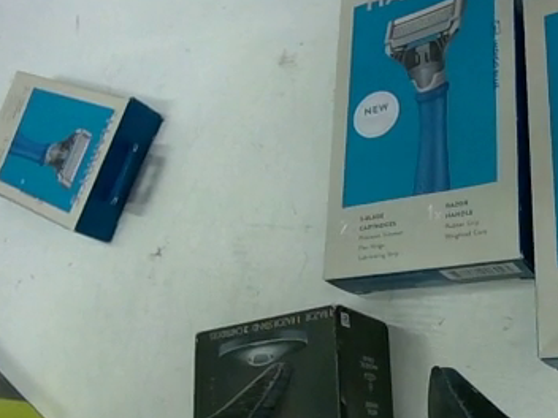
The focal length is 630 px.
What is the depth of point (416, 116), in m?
0.34
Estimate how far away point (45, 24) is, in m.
0.65
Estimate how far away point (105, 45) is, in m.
0.58
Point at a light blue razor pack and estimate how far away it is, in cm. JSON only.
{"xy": [68, 146], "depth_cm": 51.0}
